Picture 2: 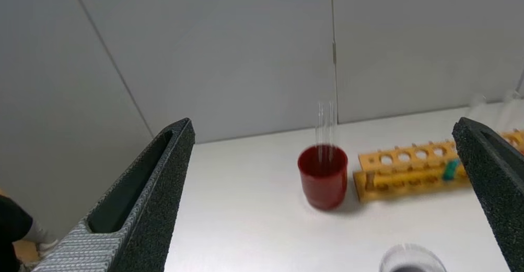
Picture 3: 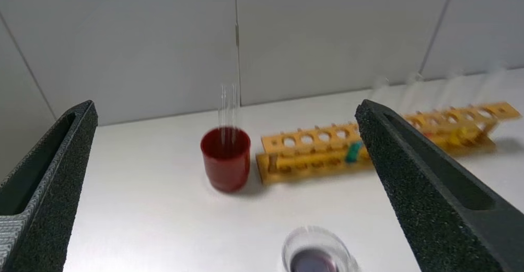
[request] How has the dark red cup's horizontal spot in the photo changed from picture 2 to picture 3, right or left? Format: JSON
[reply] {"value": "left"}
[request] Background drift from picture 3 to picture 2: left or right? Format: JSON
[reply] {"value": "right"}
